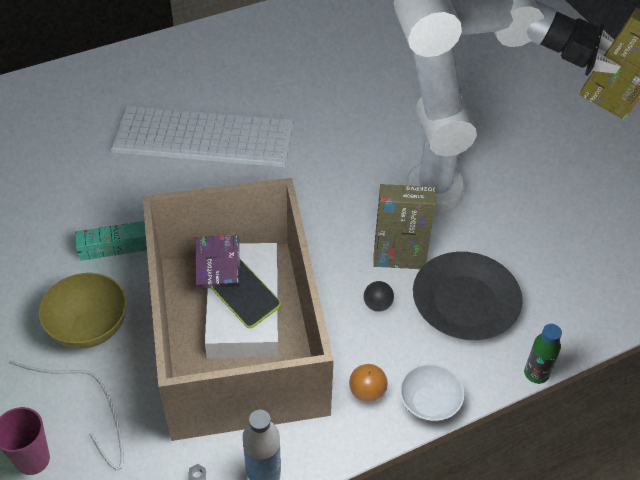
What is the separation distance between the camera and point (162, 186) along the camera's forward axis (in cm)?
181.0

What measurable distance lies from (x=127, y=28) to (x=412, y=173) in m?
1.46

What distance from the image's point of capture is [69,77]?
6.606 feet

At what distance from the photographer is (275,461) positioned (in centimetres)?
135.6

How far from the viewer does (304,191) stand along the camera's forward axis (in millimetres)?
1808

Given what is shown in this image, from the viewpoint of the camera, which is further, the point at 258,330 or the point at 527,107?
the point at 527,107

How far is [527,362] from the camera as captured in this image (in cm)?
152.8

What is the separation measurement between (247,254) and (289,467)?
398 millimetres

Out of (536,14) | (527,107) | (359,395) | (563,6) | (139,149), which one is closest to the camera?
(359,395)

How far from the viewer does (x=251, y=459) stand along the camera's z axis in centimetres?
133.8

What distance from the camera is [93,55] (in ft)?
6.77

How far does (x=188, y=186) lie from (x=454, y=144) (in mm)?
535

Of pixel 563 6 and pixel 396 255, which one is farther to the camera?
pixel 563 6

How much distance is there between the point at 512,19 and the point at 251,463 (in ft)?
2.85

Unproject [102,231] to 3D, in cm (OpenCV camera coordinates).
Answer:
(-40.1, -1.6, 168.1)

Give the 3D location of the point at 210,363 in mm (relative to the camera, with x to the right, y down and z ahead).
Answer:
(-186, 210, 1549)

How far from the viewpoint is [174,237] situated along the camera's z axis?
1644 millimetres
